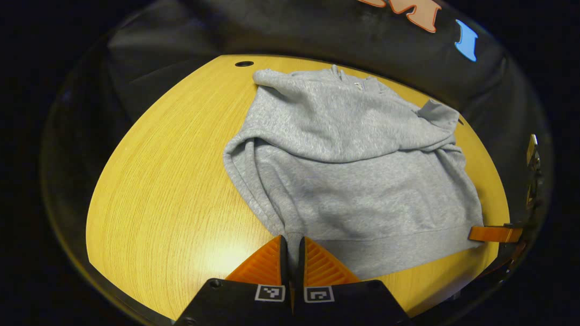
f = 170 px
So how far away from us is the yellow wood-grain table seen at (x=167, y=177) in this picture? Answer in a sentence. The depth at the yellow wood-grain table seen at (x=167, y=177) is 6.7 inches.
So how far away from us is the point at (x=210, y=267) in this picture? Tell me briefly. The depth at the point at (x=210, y=267) is 4.6 inches.
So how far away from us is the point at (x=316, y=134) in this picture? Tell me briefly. The depth at the point at (x=316, y=134) is 8.1 inches.
